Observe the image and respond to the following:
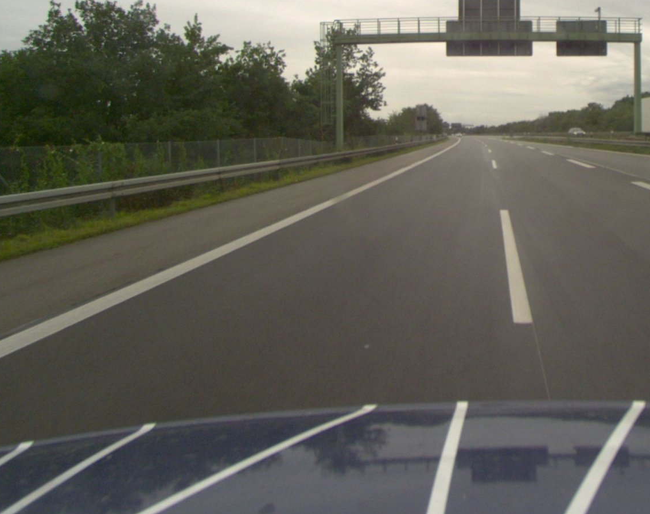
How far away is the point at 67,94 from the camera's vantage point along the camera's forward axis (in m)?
25.8

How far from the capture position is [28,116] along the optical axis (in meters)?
28.1

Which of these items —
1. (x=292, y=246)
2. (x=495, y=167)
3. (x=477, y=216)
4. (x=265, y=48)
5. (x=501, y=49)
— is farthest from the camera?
(x=265, y=48)

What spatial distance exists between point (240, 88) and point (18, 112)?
32.8 feet

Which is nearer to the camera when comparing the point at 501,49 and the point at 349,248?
the point at 349,248

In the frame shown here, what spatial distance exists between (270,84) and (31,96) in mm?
11833

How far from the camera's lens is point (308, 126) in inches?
1326

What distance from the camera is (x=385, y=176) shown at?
20356mm

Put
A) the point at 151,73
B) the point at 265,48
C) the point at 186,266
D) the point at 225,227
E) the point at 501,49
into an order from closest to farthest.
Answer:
the point at 186,266 < the point at 225,227 < the point at 151,73 < the point at 501,49 < the point at 265,48

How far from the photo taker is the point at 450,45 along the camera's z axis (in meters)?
28.5

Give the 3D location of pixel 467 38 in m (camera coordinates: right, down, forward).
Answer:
(9.08, -13.96, 31.33)

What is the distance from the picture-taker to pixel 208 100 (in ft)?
94.7

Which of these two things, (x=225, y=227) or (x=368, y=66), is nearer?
(x=225, y=227)

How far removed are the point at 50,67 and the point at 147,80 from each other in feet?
11.7

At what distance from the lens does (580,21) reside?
2734 centimetres

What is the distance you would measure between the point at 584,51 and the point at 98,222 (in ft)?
94.4

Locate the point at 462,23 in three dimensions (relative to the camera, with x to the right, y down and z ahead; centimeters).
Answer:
(781, -1337, 2793)

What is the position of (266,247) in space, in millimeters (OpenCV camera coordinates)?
(-791, -177, 8629)

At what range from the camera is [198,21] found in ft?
111

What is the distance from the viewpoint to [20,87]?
2445cm

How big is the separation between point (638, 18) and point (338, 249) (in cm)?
2949

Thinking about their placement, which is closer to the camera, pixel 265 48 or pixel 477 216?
pixel 477 216

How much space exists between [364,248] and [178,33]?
25389 mm
